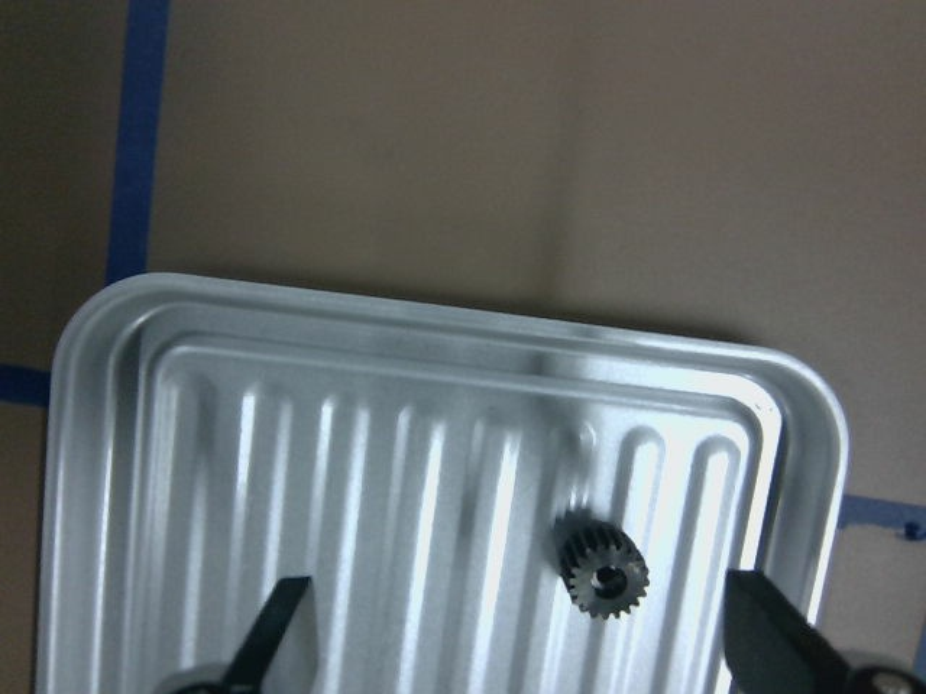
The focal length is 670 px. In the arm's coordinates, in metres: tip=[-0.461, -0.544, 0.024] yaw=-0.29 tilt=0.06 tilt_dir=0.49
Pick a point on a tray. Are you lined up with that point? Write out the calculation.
Tray: at (249, 434)
Going straight down, the gripper lands at: (504, 549)
Error right in the image ≈ -0.069 m
Error up in the image ≈ 0.035 m
Image right, in the arm's axes = (cos(yaw), sin(yaw)) = (cos(-0.29), sin(-0.29)) = (0.958, -0.286)
Image up, in the arm's axes = (-sin(yaw), cos(yaw)) = (0.286, 0.958)
Move = error right × image right + error up × image up = -0.069 × (0.958, -0.286) + 0.035 × (0.286, 0.958) = (-0.056, 0.053) m
Goal = tip + move = (-0.461, -0.544) + (-0.056, 0.053) = (-0.517, -0.491) m
Distance to move = √((-0.056)² + 0.053²) = 0.077 m
Lined up (within 0.02 m)? 0.077 ≥ 0.02, so no
